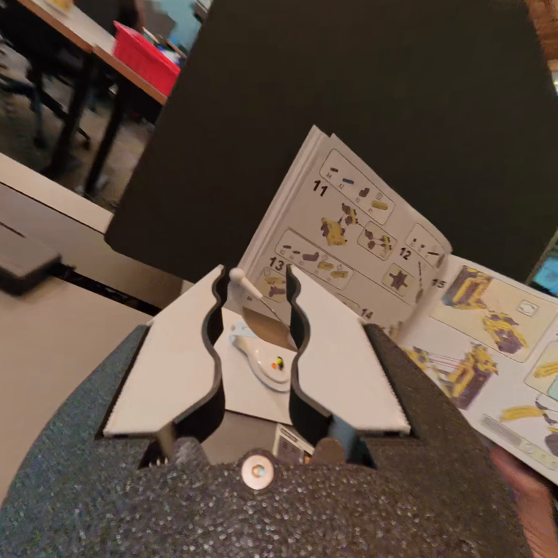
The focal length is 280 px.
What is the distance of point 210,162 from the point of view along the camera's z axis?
0.16 m

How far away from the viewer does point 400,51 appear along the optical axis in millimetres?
189

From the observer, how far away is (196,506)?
0.144ft

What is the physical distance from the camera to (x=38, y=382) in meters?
0.19

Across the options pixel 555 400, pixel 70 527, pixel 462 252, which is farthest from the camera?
pixel 462 252

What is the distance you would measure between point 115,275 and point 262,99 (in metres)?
0.27

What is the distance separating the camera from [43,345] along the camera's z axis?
214 mm

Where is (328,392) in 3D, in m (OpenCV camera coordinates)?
(0.013, 0.030, 0.071)

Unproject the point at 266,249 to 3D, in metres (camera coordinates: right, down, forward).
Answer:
(-0.010, -0.019, 0.185)

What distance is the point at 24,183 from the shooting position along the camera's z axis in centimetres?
33.6

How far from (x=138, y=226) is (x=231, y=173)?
61 millimetres

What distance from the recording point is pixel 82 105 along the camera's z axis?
1.45 m

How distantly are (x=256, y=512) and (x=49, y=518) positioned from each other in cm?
3.7

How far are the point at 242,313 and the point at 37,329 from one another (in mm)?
183

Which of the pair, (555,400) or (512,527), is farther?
(555,400)

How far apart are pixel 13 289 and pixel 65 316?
0.148 feet

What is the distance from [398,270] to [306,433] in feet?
0.65

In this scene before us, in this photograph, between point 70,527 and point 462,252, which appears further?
point 462,252

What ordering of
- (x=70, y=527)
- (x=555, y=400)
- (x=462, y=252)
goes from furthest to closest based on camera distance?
(x=462, y=252) → (x=555, y=400) → (x=70, y=527)

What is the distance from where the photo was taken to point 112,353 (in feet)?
0.25

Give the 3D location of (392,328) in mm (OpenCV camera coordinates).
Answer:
(102, 47, 259)

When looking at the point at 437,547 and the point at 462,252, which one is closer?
the point at 437,547

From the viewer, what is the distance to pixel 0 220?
0.895ft
